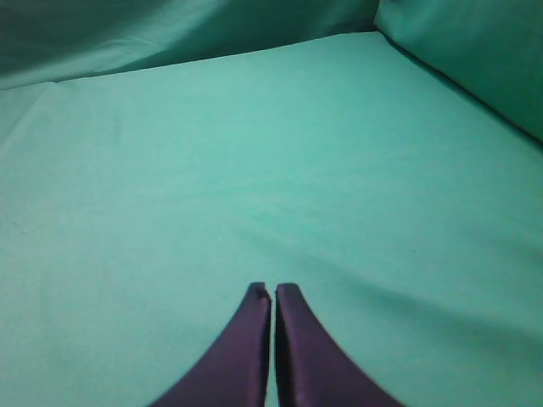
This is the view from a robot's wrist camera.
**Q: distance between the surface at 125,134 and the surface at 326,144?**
Roughly 246 mm.

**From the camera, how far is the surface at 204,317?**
Roughly 276 mm.

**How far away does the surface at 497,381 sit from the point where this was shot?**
Roughly 221 mm.

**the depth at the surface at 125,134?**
Roughly 508 mm.

